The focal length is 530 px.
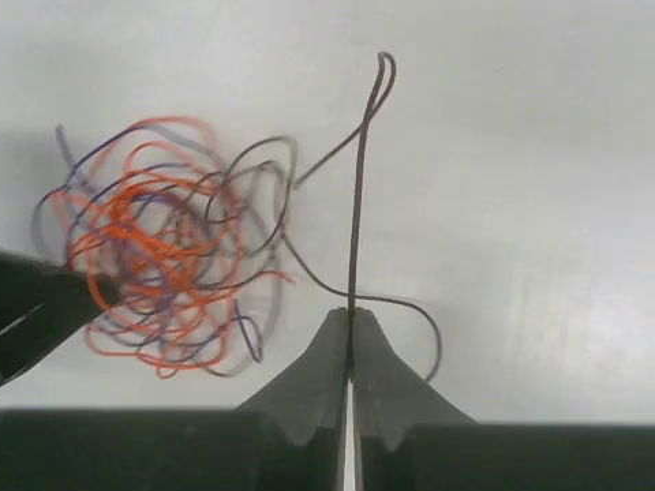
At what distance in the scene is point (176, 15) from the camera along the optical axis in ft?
1.191

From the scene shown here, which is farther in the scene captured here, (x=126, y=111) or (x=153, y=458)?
(x=126, y=111)

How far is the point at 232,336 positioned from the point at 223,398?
3.8 cm

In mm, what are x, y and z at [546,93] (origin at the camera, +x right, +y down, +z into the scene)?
(123, -85, 296)

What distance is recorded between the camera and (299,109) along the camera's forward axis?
1.091ft

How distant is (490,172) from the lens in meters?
0.299

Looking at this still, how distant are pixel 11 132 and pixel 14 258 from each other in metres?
0.158

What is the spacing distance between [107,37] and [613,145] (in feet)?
1.085

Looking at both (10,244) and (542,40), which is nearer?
(542,40)

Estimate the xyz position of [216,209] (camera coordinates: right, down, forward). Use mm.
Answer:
(-69, -22, 338)

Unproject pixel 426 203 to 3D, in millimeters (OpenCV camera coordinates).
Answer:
(57, -24, 306)

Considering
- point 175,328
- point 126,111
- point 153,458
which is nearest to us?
point 153,458

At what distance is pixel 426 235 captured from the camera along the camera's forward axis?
0.304m

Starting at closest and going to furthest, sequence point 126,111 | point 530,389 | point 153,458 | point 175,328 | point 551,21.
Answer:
1. point 153,458
2. point 530,389
3. point 551,21
4. point 175,328
5. point 126,111

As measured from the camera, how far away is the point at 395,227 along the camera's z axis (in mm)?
308

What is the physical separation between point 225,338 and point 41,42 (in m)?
0.251

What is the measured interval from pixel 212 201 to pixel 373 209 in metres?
0.103

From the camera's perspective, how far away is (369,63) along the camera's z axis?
12.79 inches

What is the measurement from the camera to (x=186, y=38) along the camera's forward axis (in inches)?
14.12

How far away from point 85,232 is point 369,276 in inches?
7.57

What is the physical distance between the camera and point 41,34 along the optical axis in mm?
388

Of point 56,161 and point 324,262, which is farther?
point 56,161

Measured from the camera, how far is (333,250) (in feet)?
1.037
